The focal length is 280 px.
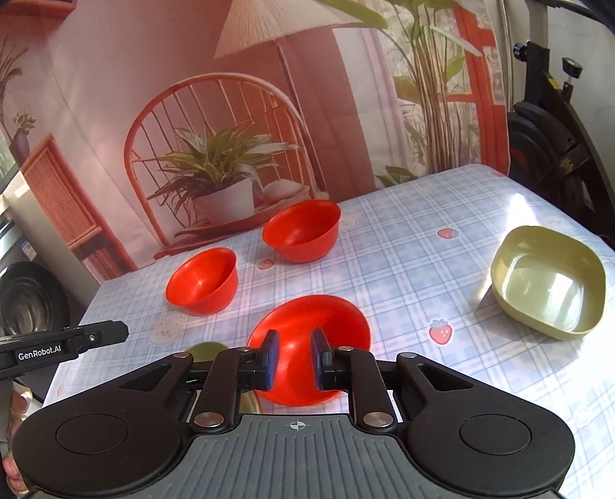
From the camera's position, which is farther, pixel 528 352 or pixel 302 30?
pixel 302 30

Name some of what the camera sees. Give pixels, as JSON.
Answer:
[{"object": "green plate", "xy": [202, 349]}, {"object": "green square bowl", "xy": [548, 280]}]

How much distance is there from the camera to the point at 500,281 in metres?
0.259

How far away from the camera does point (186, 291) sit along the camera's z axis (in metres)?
0.419

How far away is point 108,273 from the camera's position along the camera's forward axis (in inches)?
28.37

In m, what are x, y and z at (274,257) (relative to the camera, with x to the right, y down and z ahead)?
(-0.031, -0.016, 0.453)

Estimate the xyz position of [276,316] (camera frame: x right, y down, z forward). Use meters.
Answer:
(-0.017, 0.050, 0.294)

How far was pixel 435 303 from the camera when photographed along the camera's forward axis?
28.7cm

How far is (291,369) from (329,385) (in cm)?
20.5

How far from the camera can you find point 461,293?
0.924 ft

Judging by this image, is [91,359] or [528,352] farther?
[91,359]

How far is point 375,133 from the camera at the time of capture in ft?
1.789

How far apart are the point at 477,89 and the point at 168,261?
797 mm

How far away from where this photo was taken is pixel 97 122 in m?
0.463

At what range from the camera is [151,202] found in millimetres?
609

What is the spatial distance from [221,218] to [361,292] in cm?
42.1

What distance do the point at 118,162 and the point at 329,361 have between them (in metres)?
0.658

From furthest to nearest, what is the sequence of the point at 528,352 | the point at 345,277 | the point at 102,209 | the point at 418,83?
the point at 102,209, the point at 418,83, the point at 345,277, the point at 528,352
